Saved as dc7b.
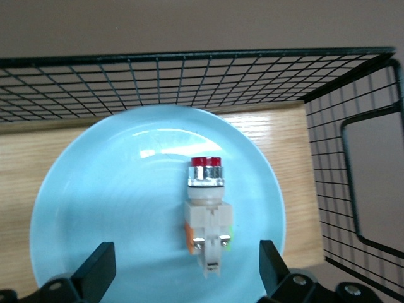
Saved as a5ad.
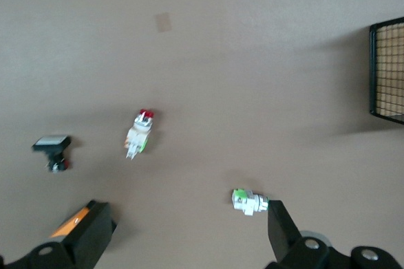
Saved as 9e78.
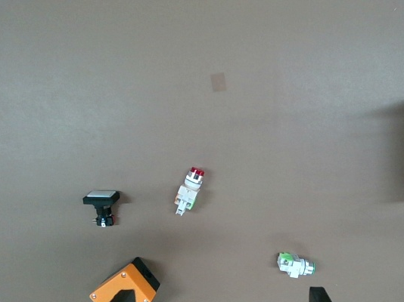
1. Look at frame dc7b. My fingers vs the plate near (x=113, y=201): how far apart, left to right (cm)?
6.7 cm to the left.
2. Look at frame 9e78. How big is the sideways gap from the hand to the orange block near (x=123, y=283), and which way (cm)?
18.8 cm to the left.
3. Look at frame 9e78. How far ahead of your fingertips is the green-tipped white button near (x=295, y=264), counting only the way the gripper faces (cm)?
33.8 cm.
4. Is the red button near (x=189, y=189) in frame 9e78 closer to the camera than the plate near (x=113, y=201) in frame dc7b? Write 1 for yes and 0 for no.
0
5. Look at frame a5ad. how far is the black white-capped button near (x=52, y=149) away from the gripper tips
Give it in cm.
37.3 cm.
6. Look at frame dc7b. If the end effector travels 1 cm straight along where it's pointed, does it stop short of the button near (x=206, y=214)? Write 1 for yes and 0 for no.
1
